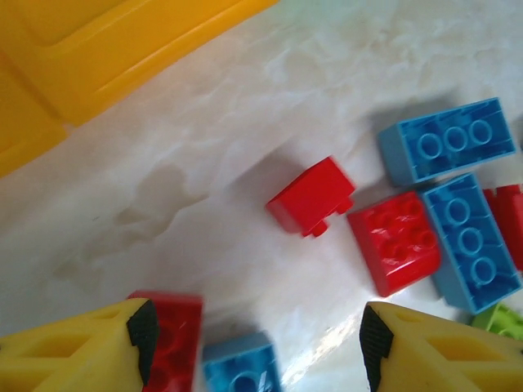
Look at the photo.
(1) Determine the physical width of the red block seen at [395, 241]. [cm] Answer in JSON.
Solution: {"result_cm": 4}
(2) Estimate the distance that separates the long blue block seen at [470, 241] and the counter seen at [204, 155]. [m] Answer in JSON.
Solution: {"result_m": 0.14}
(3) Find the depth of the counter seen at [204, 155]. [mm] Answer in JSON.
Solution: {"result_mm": 165}
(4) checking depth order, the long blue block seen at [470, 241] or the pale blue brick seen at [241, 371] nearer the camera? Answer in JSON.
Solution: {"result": "pale blue brick"}
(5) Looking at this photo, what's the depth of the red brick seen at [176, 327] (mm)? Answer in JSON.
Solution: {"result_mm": 134}
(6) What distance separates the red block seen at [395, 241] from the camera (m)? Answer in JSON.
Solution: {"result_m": 0.16}
